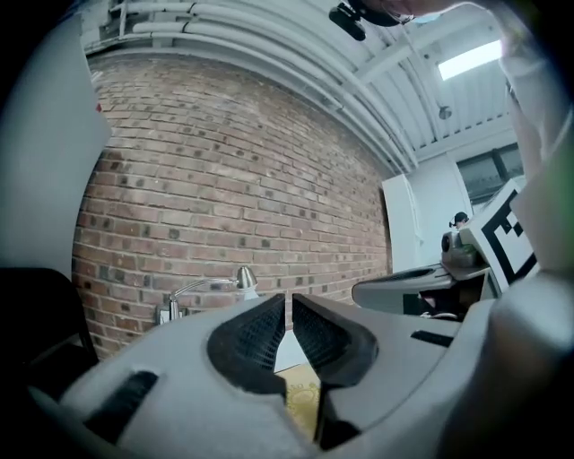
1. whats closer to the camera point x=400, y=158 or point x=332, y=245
point x=332, y=245
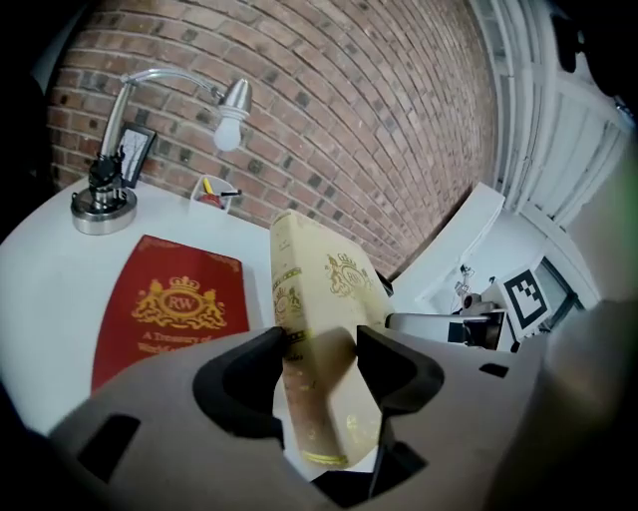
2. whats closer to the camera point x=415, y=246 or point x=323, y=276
point x=323, y=276
